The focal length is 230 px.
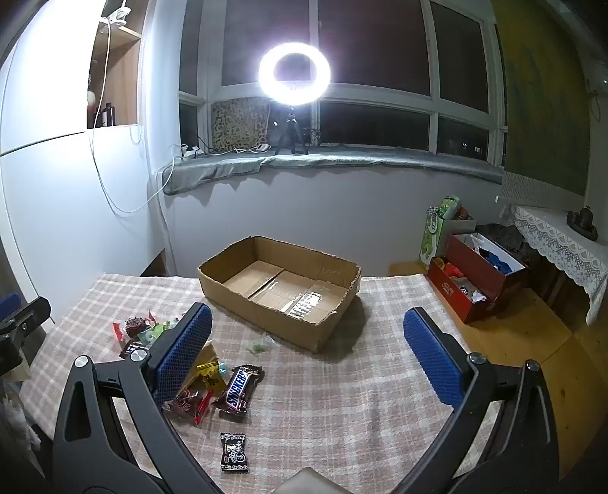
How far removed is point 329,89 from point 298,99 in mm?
705

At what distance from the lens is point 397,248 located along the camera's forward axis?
0.93 m

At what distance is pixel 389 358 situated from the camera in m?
0.29

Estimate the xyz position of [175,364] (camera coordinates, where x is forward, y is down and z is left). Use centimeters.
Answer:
(6.9, 4.7, 4.9)

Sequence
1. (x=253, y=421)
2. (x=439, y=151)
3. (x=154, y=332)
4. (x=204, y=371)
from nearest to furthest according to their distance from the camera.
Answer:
(x=253, y=421)
(x=204, y=371)
(x=154, y=332)
(x=439, y=151)

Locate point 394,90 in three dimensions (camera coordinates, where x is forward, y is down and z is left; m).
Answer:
(1.285, -1.027, -0.613)

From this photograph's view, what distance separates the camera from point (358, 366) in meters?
0.28

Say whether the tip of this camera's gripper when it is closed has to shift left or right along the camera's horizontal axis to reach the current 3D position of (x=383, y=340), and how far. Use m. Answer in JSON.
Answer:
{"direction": "right", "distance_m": 0.120}

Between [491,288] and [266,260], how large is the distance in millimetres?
696

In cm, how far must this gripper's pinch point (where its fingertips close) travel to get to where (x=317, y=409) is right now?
18.8

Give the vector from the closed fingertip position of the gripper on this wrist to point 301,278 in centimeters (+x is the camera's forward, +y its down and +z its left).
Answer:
(33.8, 4.1, 0.9)

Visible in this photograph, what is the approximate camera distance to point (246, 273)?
1.579 feet

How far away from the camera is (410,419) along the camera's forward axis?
19.4cm

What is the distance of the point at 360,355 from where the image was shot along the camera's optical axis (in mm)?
298

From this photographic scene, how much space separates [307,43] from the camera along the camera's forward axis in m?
1.13

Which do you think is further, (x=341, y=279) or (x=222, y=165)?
(x=222, y=165)

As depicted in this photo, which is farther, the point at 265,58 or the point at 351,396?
the point at 265,58

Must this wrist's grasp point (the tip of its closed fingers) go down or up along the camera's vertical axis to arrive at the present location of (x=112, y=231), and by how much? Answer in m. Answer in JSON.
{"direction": "up", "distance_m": 0.061}

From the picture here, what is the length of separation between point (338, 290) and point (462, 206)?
2.414 ft

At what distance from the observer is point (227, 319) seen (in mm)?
367

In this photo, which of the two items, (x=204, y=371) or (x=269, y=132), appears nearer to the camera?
(x=204, y=371)

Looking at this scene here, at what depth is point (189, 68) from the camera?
3.375ft

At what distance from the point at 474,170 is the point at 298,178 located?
0.79 meters

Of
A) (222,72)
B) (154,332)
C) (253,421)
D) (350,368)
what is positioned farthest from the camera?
(222,72)

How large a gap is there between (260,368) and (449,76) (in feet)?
6.73

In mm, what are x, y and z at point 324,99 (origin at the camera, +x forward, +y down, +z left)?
(1313, -904, -125)

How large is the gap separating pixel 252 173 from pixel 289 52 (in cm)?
50.5
